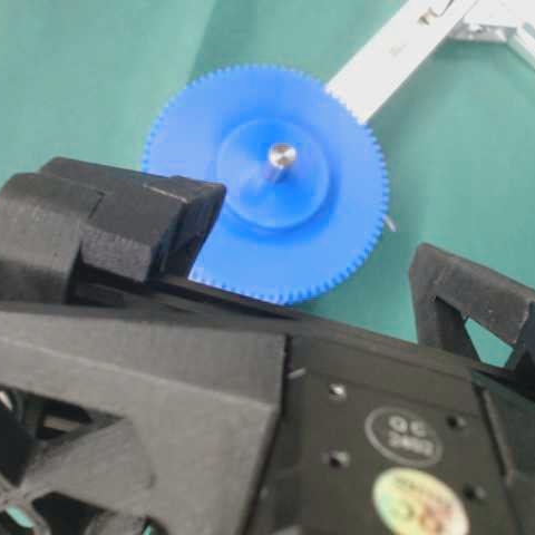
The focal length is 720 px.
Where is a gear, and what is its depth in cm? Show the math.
Location: (263, 130)
Endpoints: (222, 70), (320, 293)
Apparent size = sqrt((320 - 222)^2 + (293 - 70)^2) = 244 px
Actual size: about 11.2 cm
Depth = focal length * actual size / apparent size = 720 * 11.2 / 244 = 33.0 cm
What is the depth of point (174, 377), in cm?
9.1
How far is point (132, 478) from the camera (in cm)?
9.4
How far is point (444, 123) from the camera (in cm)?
40.8
